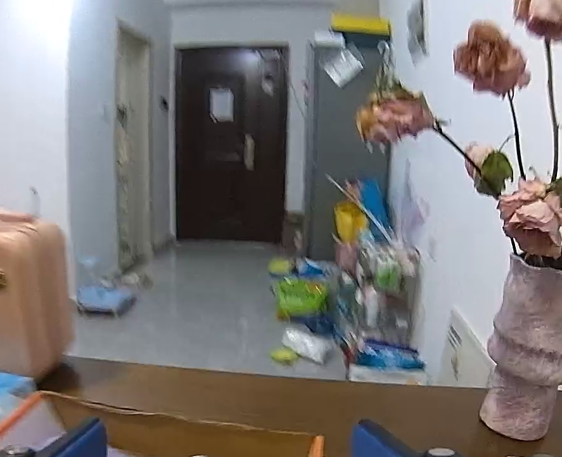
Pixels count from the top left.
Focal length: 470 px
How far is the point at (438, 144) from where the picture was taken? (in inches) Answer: 75.2
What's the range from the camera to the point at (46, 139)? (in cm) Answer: 265.2
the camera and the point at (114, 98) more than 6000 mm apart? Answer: no
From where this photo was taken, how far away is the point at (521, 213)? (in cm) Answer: 38.9
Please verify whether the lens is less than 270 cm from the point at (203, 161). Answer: no
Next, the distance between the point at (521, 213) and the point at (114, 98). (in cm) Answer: 347.1
